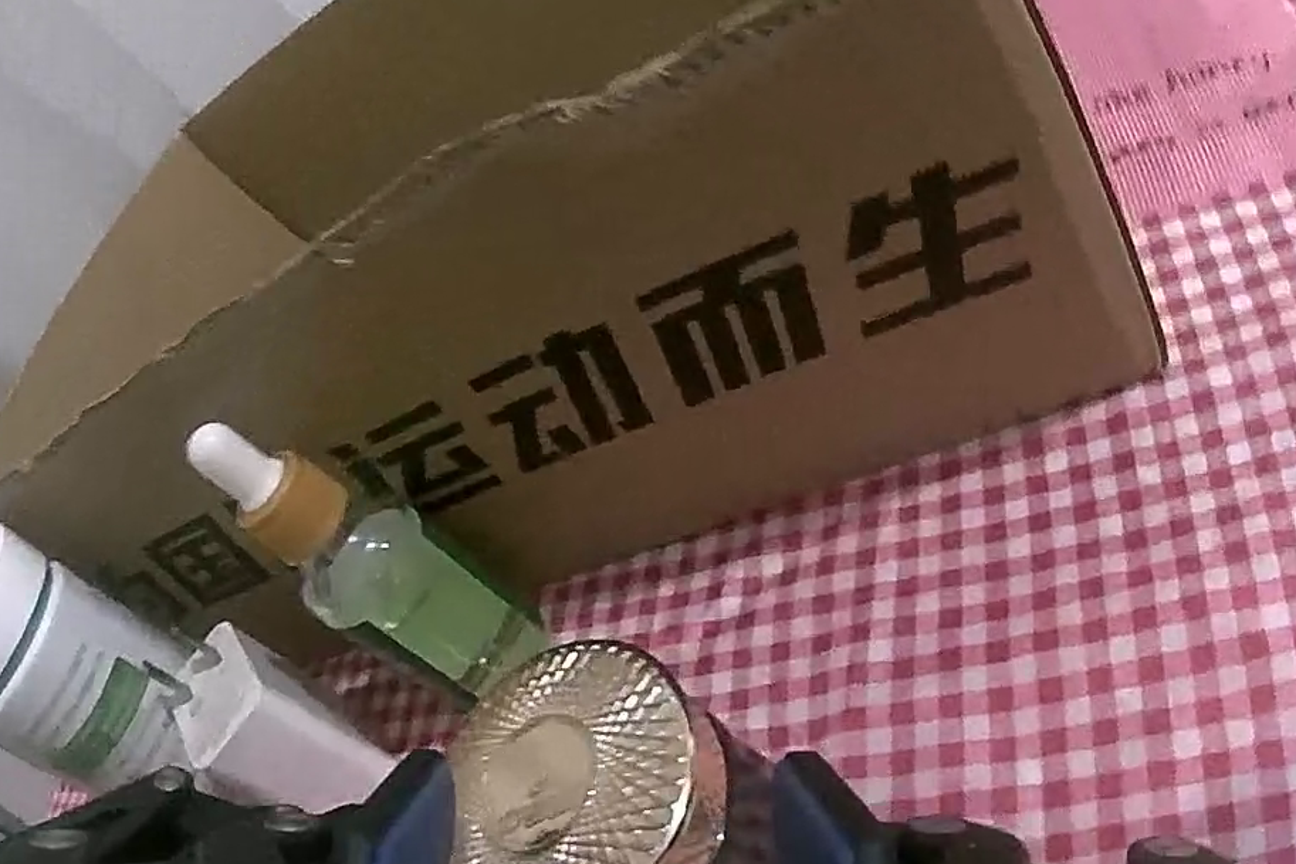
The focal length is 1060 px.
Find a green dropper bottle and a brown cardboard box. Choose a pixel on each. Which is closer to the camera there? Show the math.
Green dropper bottle: pixel (368, 559), depth ≈ 22.5 cm
Brown cardboard box: pixel (683, 193), depth ≈ 16.9 cm
Comparison: 16.9 < 22.5
Closer: brown cardboard box
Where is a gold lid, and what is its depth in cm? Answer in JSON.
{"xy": [589, 776], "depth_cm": 14.4}
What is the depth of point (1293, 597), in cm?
15.2
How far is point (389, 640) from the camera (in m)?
0.232
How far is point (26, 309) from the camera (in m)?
1.257
